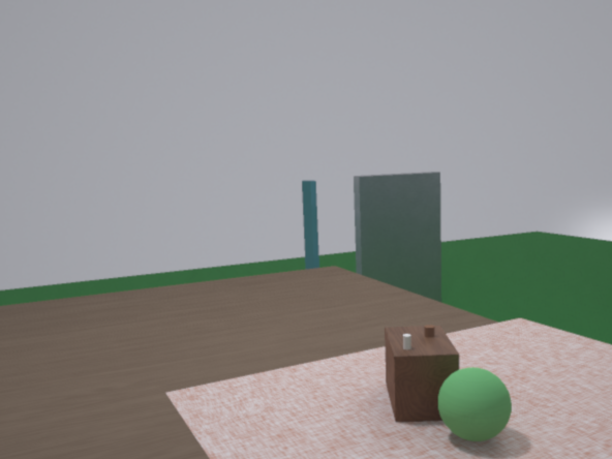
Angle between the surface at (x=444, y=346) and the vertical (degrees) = 90 degrees
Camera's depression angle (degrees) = 7 degrees
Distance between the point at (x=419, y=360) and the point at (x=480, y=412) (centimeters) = 9 cm
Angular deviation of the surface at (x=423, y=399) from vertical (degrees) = 0 degrees
